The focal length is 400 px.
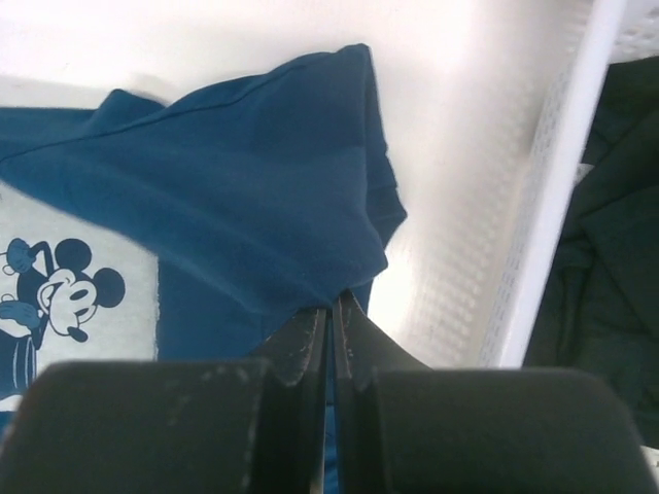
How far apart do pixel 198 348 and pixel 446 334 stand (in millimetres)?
179

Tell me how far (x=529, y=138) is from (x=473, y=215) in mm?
67

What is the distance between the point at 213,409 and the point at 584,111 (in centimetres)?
22.2

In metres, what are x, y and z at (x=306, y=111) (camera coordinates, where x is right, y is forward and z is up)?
(-0.014, 0.231, 0.081)

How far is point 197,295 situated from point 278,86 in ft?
0.48

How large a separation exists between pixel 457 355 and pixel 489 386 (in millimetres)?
282

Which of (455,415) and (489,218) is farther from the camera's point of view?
(489,218)

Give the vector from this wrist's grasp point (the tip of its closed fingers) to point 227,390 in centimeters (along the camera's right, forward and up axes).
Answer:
(-0.7, -11.6, 0.6)

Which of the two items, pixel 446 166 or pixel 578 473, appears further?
pixel 446 166

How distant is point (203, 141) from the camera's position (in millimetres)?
235

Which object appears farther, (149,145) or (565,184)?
(149,145)

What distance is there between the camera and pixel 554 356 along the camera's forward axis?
0.28 m

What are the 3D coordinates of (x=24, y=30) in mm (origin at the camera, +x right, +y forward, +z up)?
(-215, 280, 156)

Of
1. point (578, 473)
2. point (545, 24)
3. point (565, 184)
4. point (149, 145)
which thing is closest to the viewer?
point (578, 473)

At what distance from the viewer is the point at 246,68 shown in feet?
0.92

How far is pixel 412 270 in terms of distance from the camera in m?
0.29

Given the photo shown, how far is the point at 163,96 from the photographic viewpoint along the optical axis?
11.16 inches

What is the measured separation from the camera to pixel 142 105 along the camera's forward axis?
256mm

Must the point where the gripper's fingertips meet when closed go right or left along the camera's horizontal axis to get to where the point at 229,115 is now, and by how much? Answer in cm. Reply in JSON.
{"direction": "left", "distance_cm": 6.0}

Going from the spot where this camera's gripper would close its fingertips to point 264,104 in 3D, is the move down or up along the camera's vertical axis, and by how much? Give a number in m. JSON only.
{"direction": "up", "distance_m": 0.105}

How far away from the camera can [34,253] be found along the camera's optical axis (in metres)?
0.29

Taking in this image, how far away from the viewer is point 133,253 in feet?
0.95

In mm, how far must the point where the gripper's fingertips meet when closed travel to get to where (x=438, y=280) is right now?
162

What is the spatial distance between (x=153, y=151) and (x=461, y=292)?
225mm

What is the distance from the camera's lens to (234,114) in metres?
0.24

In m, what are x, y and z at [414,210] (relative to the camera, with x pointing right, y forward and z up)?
(0.060, 0.287, 0.030)

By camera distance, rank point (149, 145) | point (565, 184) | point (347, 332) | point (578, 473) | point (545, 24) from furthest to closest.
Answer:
point (545, 24), point (149, 145), point (565, 184), point (347, 332), point (578, 473)
